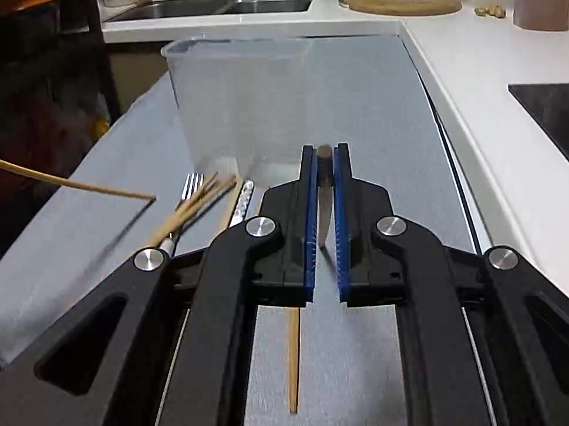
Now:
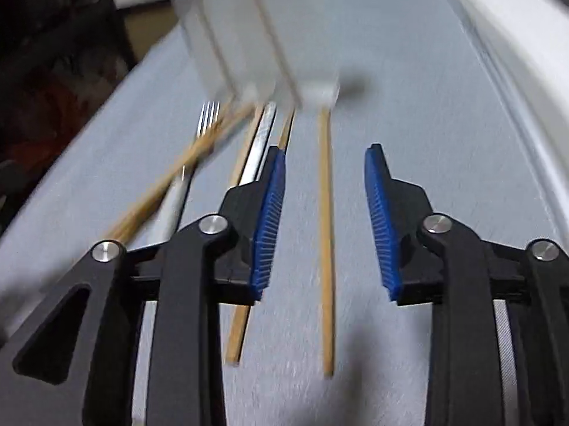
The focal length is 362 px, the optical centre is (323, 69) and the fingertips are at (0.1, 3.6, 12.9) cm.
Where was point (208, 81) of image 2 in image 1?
[191, 134]
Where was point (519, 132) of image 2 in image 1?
[467, 215]
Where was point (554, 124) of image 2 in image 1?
[493, 221]
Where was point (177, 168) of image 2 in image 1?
[164, 233]
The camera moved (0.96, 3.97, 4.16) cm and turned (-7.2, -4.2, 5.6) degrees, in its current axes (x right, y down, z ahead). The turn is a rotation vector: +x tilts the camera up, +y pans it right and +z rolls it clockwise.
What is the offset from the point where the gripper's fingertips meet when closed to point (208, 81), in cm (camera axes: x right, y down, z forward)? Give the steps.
Same point in image 1: (191, 134)
Lens distortion: too large to triangulate
Estimated depth ≈ 36.3 cm
Right of the camera ≈ -12.0 cm
Down from the camera ≈ 1.2 cm
Offset = (right, down, depth) - fingertips = (-12.0, 1.2, 36.3) - (0.1, 3.6, 12.9) = (-12.1, -2.4, 23.4) cm
If I closed now, would that point be between the fingertips? no
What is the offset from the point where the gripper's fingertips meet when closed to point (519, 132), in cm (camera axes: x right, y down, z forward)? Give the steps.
Same point in image 1: (467, 215)
Lens distortion: too large to triangulate
Estimated depth ≈ 26.2 cm
Right of the camera ≈ 16.0 cm
Down from the camera ≈ 5.1 cm
Offset = (right, down, depth) - fingertips = (16.0, 5.1, 26.2) - (0.1, 3.6, 12.9) = (15.9, 1.5, 13.3) cm
If I closed now, would that point be between the fingertips? no
